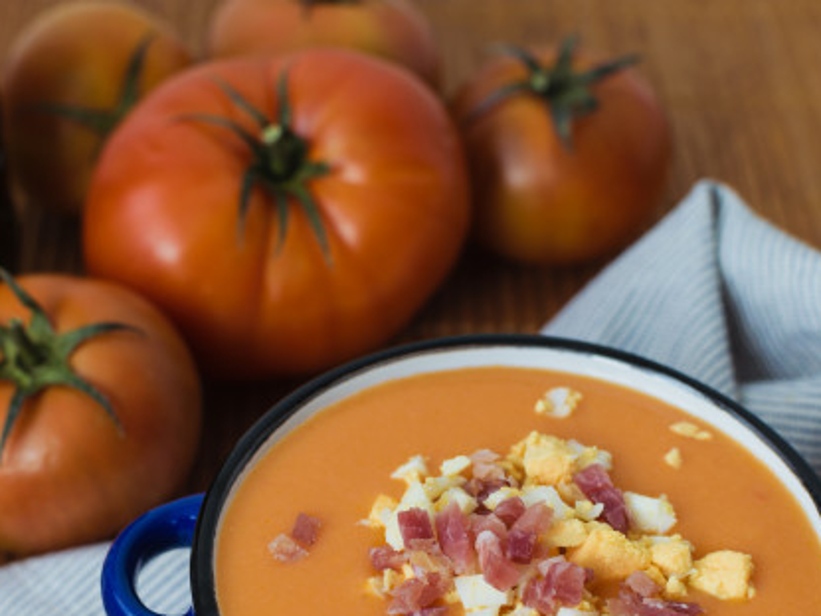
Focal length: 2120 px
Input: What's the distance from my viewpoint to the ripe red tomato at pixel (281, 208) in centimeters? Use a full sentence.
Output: The depth of the ripe red tomato at pixel (281, 208) is 51.6 centimeters.
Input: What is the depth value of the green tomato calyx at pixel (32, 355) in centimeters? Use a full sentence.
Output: The green tomato calyx at pixel (32, 355) is at a depth of 48.4 centimeters.
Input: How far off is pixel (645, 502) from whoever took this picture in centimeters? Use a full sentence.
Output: Relative to the camera, pixel (645, 502) sits at a depth of 40.3 centimeters.
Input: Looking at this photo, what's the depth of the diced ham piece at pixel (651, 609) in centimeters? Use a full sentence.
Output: Measured from the camera, the diced ham piece at pixel (651, 609) is 38.0 centimeters away.
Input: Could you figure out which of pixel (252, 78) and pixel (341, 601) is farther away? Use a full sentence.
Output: Checking pixel (252, 78) against pixel (341, 601), the farther from the camera turns out to be pixel (252, 78).
